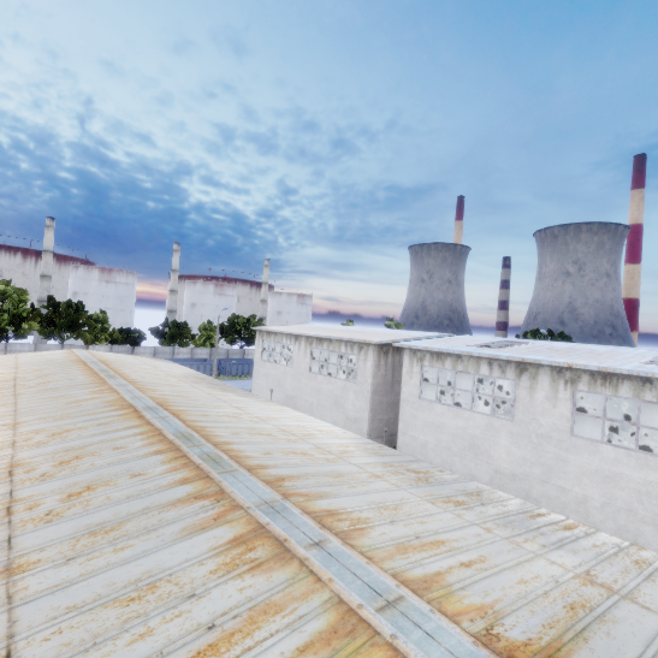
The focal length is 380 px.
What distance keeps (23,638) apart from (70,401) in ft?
36.1

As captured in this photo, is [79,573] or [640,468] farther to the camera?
[640,468]

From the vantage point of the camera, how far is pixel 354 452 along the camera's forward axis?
11.5m

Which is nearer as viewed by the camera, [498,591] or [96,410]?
[498,591]

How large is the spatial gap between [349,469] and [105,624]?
621 centimetres

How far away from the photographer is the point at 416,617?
4.46 meters

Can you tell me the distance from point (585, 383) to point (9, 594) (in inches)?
774

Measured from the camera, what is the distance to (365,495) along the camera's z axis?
8062 mm

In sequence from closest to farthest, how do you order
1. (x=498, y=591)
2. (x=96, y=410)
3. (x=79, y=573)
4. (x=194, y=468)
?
1. (x=79, y=573)
2. (x=498, y=591)
3. (x=194, y=468)
4. (x=96, y=410)

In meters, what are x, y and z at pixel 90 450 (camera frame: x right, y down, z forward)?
(-5.68, 2.91, 8.92)

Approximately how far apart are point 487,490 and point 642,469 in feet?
32.5

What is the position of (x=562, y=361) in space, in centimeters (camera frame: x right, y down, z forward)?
(1034, 148, 1784)

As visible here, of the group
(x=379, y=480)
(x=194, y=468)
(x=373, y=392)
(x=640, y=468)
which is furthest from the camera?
(x=373, y=392)

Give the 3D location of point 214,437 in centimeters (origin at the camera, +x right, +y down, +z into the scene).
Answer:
(-310, 294, 1028)

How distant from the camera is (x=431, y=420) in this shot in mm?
23063

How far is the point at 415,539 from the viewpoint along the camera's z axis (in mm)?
6426

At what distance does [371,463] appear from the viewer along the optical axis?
34.8 ft

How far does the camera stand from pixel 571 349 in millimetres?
21957

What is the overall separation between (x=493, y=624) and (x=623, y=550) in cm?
500

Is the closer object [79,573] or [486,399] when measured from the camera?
[79,573]

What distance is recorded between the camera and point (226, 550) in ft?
17.9

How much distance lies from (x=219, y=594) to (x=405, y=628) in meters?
2.18

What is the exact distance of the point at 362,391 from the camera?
2737cm
